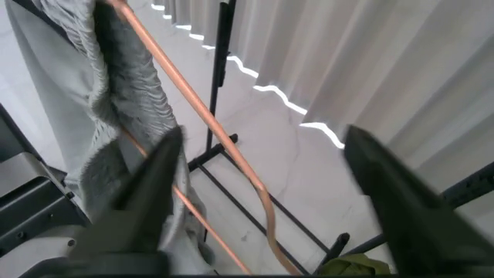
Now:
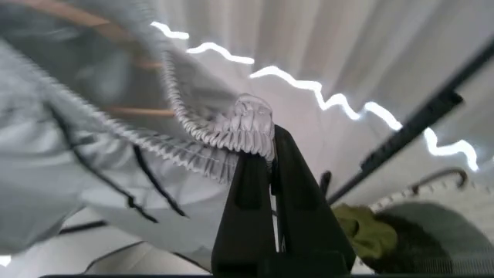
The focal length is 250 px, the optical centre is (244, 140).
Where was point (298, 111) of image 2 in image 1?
[335, 169]
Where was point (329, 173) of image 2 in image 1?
[349, 235]
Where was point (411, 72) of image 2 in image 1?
[455, 167]
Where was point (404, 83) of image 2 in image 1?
[446, 177]
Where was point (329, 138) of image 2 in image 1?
[357, 204]
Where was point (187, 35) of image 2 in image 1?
[257, 75]
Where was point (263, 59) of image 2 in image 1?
[317, 115]
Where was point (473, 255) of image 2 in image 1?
out of view
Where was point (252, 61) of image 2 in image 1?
[306, 113]
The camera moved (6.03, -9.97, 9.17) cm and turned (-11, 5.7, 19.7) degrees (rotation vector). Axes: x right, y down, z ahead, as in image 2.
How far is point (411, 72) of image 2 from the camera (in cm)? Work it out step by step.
In image 1: (455, 167)
Lens distortion: too large to triangulate
Depth ≈ 102.1 cm
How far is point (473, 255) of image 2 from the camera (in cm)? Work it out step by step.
In image 1: out of view, so can't triangulate
Depth ≈ 75.5 cm
